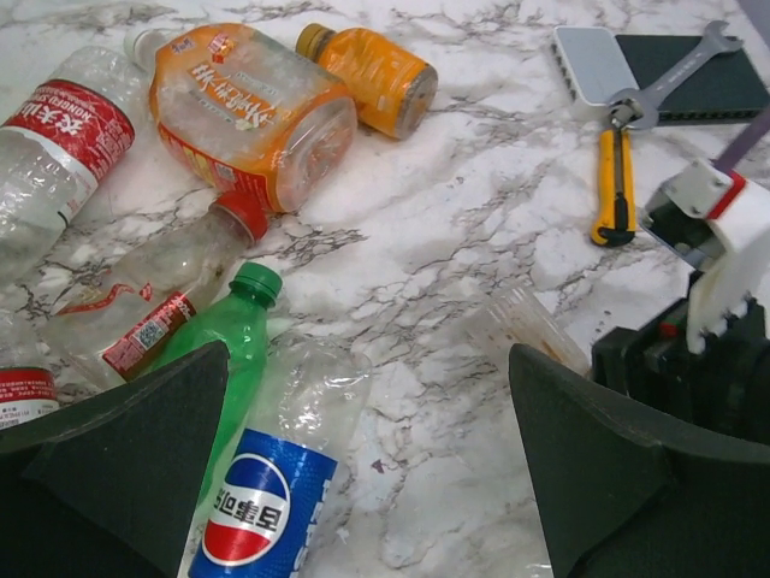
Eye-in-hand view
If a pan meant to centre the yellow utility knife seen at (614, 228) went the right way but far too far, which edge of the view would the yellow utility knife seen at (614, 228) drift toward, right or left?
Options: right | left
left
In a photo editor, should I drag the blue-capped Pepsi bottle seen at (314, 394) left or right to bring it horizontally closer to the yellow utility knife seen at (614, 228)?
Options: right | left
right
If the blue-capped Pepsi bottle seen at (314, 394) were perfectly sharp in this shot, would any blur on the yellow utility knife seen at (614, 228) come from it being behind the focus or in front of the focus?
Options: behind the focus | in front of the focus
behind the focus
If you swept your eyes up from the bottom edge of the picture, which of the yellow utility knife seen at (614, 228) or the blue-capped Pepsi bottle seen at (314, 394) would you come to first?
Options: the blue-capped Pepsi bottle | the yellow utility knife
the blue-capped Pepsi bottle
